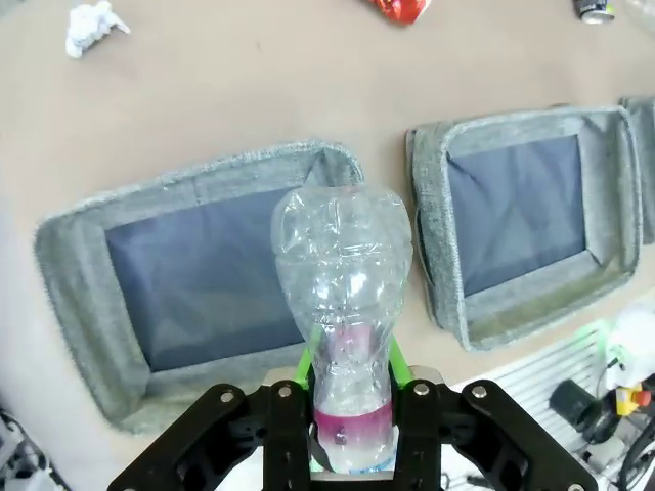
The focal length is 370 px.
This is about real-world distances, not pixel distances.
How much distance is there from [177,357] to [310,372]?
299mm

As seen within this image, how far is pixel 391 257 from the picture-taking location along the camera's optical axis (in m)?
0.111

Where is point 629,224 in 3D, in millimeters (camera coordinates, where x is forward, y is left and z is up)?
(358, -373, 33)

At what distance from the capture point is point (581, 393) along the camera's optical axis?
0.613m

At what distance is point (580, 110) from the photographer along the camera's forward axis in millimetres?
300

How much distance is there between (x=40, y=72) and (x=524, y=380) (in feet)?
2.959

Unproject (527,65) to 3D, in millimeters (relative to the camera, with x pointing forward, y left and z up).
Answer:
(361, -232, 220)

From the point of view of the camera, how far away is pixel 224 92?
32.2 centimetres

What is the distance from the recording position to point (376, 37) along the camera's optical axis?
0.332 m

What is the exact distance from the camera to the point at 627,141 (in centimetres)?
32.7

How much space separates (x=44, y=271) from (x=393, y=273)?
0.976ft

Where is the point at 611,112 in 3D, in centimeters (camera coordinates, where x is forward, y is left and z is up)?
(31.6, -31.8, 15.8)

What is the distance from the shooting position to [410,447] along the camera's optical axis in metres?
0.082

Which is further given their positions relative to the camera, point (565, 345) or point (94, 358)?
point (565, 345)

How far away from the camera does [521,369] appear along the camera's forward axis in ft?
2.053

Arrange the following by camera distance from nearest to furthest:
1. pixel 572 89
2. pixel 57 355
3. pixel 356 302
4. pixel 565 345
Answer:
pixel 356 302 → pixel 57 355 → pixel 572 89 → pixel 565 345

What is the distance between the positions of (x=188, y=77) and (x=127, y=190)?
0.141 m

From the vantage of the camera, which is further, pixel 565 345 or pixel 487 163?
pixel 565 345

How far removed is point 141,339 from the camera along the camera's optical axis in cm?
35.1

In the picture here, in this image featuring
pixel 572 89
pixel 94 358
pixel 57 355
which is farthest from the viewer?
pixel 572 89

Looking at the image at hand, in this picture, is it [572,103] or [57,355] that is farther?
[572,103]

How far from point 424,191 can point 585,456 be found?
3.183 ft

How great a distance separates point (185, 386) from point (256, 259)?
0.163 metres
